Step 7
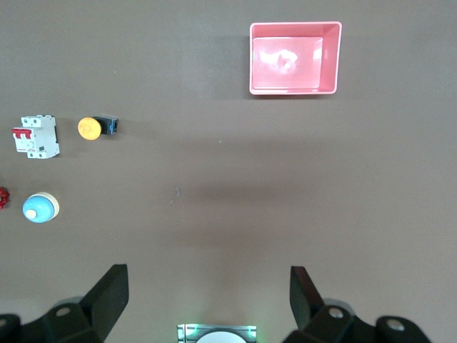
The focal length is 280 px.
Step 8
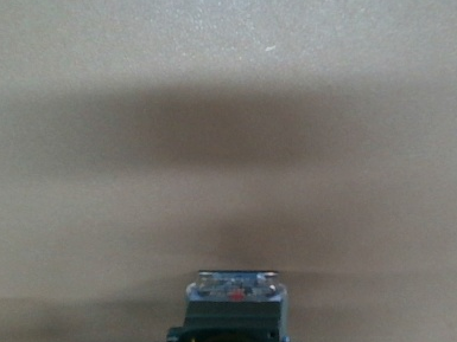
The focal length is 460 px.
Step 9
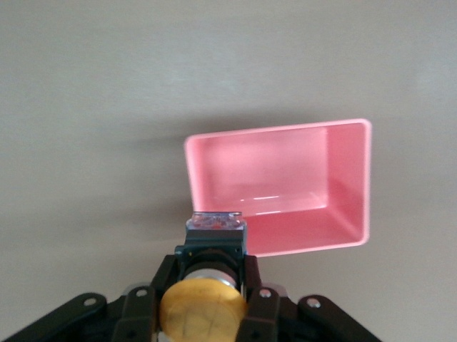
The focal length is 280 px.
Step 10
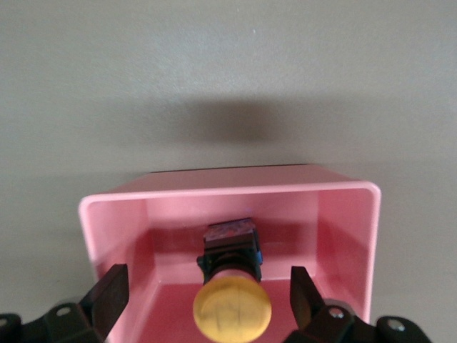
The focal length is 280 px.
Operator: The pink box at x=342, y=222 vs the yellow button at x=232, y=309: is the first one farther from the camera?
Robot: yes
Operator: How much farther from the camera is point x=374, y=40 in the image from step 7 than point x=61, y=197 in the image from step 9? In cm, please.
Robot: 21.1
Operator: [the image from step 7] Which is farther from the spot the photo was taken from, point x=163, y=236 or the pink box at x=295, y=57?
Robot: point x=163, y=236
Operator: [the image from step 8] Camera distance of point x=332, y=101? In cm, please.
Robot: 16.5
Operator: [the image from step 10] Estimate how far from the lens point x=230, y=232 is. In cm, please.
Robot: 18.8
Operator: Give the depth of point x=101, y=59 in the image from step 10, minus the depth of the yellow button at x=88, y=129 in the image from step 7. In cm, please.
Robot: -29.0
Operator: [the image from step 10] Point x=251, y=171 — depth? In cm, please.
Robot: 18.4
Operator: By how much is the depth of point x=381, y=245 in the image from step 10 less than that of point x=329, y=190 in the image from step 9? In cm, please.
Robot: 7.3
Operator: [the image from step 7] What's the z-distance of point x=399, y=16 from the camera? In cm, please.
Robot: 48.8
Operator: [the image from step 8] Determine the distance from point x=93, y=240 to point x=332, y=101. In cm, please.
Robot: 10.5
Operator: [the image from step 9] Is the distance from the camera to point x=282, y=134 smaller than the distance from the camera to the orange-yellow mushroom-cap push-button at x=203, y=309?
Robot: no
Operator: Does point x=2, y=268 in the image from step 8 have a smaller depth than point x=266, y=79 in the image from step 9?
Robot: yes
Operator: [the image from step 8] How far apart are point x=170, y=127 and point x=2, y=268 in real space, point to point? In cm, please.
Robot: 8.9
